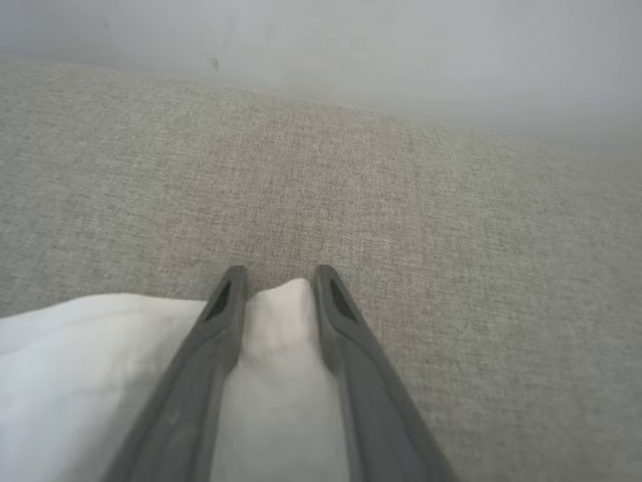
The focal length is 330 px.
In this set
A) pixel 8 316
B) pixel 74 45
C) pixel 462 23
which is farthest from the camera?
pixel 74 45

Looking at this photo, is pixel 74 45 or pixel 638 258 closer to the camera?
pixel 638 258

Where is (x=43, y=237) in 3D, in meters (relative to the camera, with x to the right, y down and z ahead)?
(-0.085, -0.001, 0.092)

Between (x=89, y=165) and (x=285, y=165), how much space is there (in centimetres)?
7.0

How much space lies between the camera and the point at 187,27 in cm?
24.1

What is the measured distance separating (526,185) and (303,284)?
11.0 centimetres

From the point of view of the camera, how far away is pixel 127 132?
0.390ft

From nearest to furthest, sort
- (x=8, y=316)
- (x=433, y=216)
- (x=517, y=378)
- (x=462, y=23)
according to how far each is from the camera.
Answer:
(x=8, y=316)
(x=517, y=378)
(x=433, y=216)
(x=462, y=23)

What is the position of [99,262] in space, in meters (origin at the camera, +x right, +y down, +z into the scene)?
(-0.065, 0.006, 0.092)

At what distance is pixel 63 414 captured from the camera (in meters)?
0.064

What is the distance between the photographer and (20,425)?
6.2 cm

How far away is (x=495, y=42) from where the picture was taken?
234 mm

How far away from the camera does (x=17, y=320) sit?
72mm

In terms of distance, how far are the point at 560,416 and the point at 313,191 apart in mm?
100

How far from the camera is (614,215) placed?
5.70 inches

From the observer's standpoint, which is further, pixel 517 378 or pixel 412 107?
pixel 412 107

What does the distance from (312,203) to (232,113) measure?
0.056m

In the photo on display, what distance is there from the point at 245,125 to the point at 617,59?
268 millimetres

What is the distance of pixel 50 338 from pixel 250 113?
0.107 meters

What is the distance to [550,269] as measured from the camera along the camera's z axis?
121 millimetres

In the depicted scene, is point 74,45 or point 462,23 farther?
point 74,45

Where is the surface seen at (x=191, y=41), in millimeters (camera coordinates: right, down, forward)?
(-103, -159, 251)

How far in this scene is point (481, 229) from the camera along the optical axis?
0.409 ft
